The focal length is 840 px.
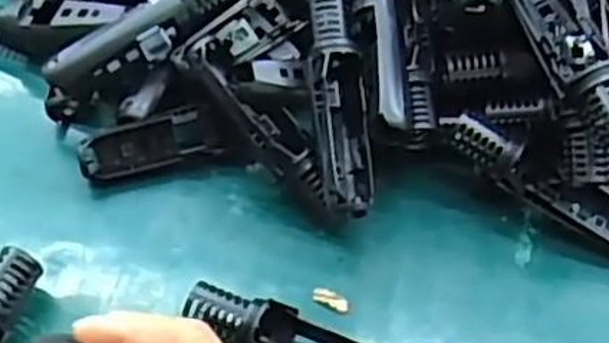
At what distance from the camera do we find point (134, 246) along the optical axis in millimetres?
462

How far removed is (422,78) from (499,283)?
0.120 metres

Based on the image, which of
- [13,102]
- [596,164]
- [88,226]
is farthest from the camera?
[13,102]

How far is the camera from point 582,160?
430 millimetres

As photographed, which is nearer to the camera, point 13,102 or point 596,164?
point 596,164

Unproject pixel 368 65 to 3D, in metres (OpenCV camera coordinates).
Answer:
(0.035, -0.058, 0.459)

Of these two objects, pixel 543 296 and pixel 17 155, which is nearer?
pixel 543 296

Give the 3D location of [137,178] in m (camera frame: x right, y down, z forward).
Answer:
(-0.096, 0.004, 0.491)

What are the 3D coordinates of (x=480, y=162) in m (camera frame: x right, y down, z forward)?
(0.098, -0.005, 0.464)

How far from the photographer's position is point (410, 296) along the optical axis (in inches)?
17.38

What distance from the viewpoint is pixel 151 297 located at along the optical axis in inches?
17.24

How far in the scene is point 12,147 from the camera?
51.2 centimetres

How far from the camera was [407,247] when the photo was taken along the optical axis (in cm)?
46.3

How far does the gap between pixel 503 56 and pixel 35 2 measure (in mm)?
290

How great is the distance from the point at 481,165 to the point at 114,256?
0.678 feet

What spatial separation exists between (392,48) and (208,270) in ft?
0.520

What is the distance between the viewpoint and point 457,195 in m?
0.487

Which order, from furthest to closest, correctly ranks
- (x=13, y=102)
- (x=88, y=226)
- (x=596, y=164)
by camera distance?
(x=13, y=102) > (x=88, y=226) > (x=596, y=164)

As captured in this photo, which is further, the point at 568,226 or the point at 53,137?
the point at 53,137

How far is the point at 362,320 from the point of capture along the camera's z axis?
43.1 centimetres

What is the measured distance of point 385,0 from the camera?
48.4 centimetres

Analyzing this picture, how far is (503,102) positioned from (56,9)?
0.898 ft

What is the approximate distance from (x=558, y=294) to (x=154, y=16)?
0.882 ft
